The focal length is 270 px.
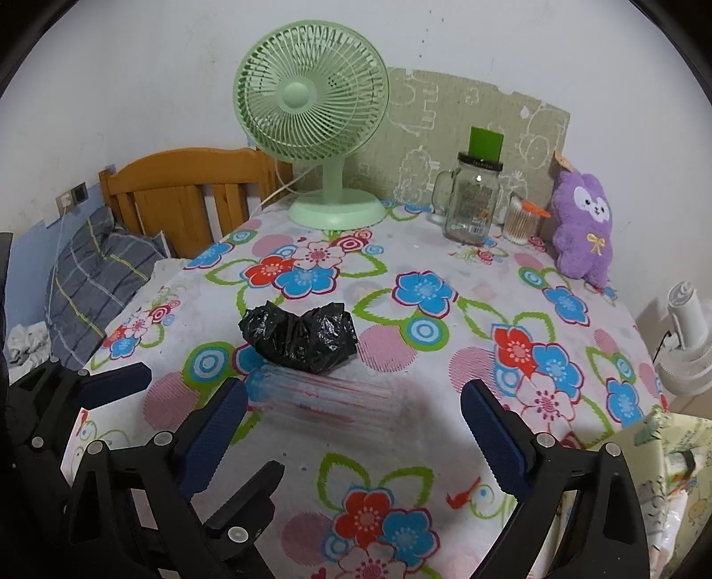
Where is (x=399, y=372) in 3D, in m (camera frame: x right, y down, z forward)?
(0.038, 0.056, 0.224)

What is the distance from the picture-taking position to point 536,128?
34.9cm

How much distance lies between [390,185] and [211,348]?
0.46 m

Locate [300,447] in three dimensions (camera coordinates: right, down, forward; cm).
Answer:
(-3.7, 9.9, 17.0)

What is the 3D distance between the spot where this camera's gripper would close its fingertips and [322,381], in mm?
72

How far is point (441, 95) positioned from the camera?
378mm

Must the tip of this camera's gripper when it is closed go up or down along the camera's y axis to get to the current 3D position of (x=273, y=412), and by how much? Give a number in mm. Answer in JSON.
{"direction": "down", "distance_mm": 44}

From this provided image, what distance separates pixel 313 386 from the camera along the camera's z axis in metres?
0.19

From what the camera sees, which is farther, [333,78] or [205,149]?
[205,149]

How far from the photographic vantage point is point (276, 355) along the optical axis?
21.4cm

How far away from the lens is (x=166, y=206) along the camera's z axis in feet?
2.27

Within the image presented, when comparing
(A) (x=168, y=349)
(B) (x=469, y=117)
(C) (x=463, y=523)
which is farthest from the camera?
(B) (x=469, y=117)

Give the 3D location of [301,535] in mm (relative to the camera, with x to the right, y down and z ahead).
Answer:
(-32, 141, 122)

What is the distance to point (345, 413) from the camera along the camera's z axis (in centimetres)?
17.8

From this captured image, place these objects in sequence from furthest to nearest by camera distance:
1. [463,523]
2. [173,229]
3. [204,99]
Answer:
[173,229] > [204,99] > [463,523]

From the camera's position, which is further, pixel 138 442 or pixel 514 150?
pixel 514 150

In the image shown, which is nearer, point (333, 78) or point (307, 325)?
point (307, 325)

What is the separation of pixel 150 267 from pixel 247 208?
36.2 cm

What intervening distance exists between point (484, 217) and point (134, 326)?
496 millimetres

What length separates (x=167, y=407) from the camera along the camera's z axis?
180 mm

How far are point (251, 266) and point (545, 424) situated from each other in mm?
373

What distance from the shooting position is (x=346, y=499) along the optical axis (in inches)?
5.63

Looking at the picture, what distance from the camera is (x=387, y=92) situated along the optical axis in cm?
26.2

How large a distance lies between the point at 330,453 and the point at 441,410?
9.0 centimetres

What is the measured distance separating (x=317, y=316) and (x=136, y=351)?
0.670 ft

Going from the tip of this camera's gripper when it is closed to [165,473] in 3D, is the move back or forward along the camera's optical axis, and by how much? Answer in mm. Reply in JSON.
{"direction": "back", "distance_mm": 79}

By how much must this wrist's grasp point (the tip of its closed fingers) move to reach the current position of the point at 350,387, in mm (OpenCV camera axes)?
(-4, 23, 64)
